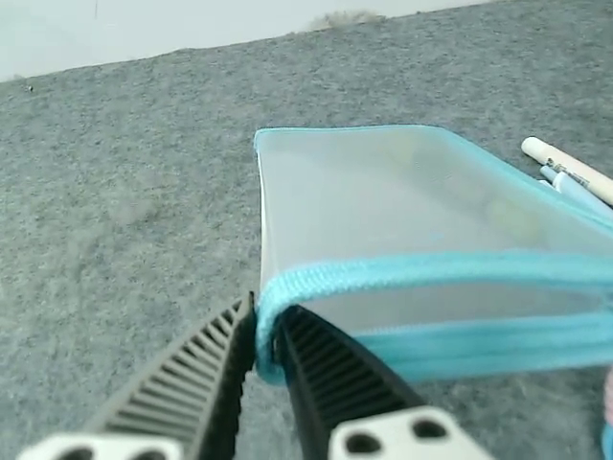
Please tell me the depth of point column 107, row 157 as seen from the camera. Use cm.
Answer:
Approximately 29.7 centimeters.
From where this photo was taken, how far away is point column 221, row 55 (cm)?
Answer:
Roughly 35.6 centimeters from the viewpoint.
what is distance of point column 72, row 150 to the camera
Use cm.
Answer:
Looks like 30.6 centimeters.
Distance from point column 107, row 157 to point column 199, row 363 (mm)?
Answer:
About 244 millimeters, straight-line.
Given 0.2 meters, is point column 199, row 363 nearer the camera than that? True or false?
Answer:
true
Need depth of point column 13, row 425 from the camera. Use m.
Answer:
0.198 meters, roughly.
